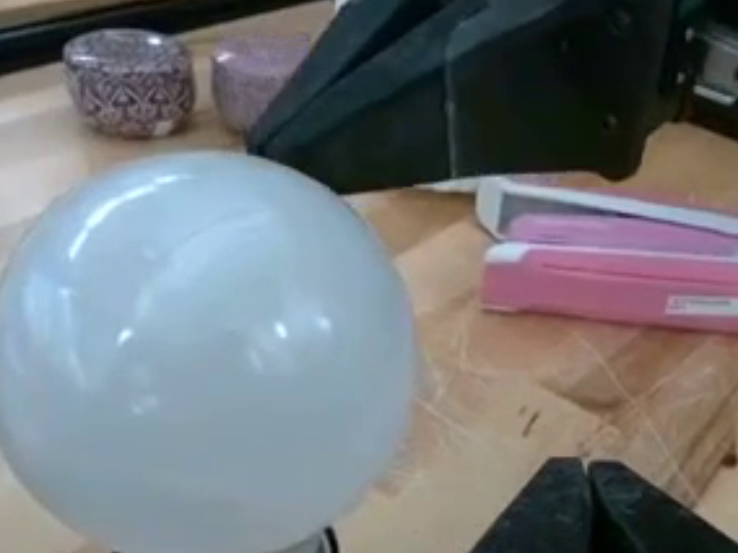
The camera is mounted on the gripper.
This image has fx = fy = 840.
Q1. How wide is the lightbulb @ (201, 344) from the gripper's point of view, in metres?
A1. approx. 0.053 m

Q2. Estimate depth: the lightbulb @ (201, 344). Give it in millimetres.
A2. approx. 97 mm

